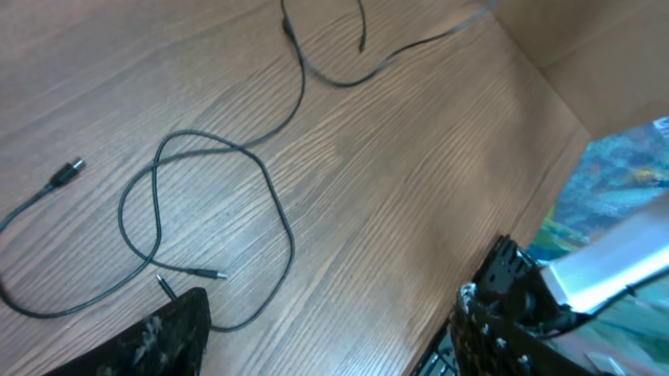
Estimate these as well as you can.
Only counting the approach direction, the small plug near (x=66, y=173) is forward of the fingertip plane by 0.292 m.
Taken left-right from the claw, the small plug near (x=66, y=173) is located 0.318 m left.
